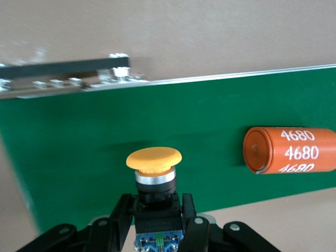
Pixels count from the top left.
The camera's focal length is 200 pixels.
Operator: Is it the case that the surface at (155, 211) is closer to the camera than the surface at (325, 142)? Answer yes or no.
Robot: yes
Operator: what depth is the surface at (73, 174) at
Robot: 19.4 centimeters
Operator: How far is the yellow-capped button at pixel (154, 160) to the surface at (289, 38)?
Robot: 24.6 centimeters
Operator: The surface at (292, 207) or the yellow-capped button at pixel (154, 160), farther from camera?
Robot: the surface at (292, 207)
